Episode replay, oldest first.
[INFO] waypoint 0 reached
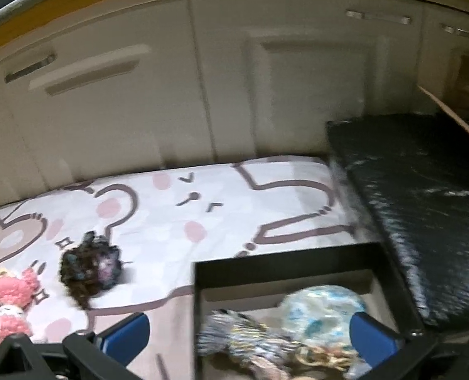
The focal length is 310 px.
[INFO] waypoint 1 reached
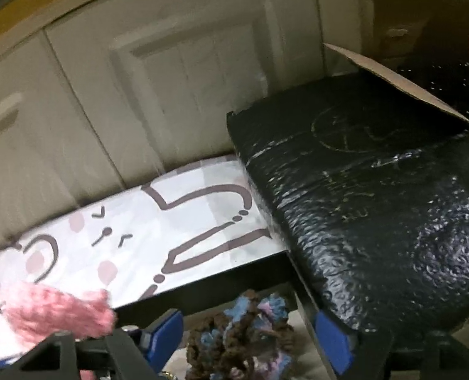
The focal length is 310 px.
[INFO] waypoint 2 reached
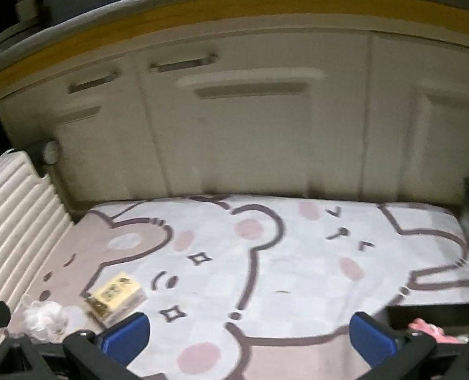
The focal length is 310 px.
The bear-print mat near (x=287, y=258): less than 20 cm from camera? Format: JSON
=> {"estimate": false}
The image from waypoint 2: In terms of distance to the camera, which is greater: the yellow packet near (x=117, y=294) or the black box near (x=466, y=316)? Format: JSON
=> {"estimate": "yellow packet"}
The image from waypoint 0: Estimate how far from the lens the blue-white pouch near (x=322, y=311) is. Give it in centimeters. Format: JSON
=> {"estimate_cm": 27.9}
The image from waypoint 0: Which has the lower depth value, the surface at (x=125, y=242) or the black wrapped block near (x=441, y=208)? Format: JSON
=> {"estimate": "black wrapped block near (x=441, y=208)"}
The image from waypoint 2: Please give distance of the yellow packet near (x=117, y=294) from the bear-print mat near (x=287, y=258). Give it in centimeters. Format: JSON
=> {"estimate_cm": 24.3}
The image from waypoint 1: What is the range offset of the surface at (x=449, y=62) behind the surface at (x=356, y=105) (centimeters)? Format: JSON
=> {"estimate_cm": 6.0}
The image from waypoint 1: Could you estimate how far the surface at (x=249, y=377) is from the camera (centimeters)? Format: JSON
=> {"estimate_cm": 17.6}
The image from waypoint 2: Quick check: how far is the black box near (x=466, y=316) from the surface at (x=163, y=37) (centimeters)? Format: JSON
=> {"estimate_cm": 53.2}
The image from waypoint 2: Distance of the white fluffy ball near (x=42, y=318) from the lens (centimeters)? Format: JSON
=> {"estimate_cm": 33.0}
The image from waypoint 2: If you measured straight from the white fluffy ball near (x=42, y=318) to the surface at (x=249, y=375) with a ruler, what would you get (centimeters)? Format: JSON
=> {"estimate_cm": 28.1}
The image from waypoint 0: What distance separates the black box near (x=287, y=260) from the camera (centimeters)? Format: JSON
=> {"estimate_cm": 30.4}
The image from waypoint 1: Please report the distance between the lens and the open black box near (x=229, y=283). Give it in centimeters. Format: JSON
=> {"estimate_cm": 26.0}
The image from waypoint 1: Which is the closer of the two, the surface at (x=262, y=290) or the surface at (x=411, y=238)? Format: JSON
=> {"estimate": "surface at (x=411, y=238)"}
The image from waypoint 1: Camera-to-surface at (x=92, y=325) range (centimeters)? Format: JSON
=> {"estimate_cm": 15.9}
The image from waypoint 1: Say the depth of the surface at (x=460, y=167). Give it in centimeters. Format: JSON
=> {"estimate_cm": 24.0}
